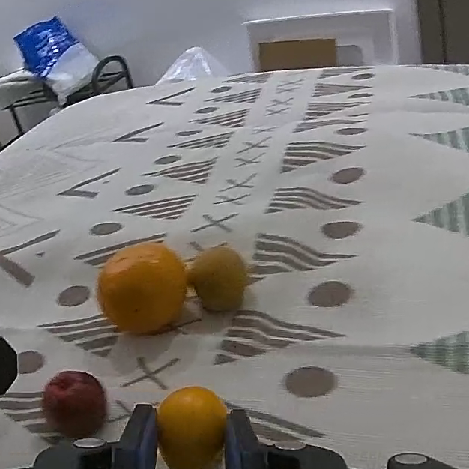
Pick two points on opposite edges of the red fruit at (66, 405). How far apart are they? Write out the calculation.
Physical size ≈ 2.4 cm
Endpoints: (42, 405), (108, 405)
Size in the image = 108 − 42 = 66 px
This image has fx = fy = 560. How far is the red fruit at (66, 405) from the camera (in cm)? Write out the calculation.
Distance = focal length × physical size ÷ size in the image = 560 × 2.4 ÷ 66 = 20.4 cm
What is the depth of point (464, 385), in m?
0.17
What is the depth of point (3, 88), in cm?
189.7
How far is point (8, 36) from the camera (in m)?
1.98
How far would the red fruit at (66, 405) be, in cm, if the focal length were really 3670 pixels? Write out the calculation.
Distance = focal length × physical size ÷ size in the image = 3670 × 2.4 ÷ 66 = 133.5 cm
